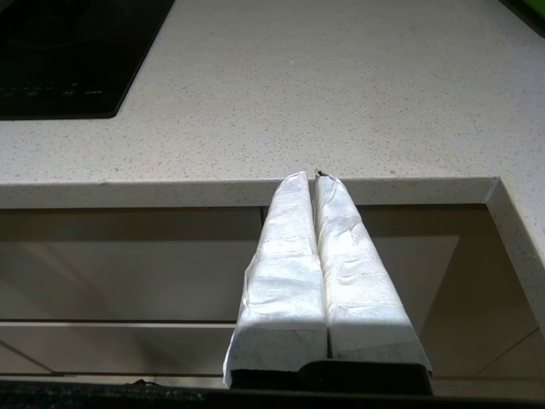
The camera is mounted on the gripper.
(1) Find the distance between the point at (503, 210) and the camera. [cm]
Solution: 31.9 cm
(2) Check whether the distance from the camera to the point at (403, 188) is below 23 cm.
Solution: No
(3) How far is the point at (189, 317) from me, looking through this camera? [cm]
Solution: 56.9 cm
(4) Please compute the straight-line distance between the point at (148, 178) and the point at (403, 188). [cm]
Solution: 23.4 cm
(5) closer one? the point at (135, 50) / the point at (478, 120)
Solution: The point at (478, 120)
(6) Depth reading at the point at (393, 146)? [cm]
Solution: 35.2 cm
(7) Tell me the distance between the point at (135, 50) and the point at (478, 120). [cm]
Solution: 43.1 cm
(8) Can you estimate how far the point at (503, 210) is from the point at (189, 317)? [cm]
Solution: 45.0 cm
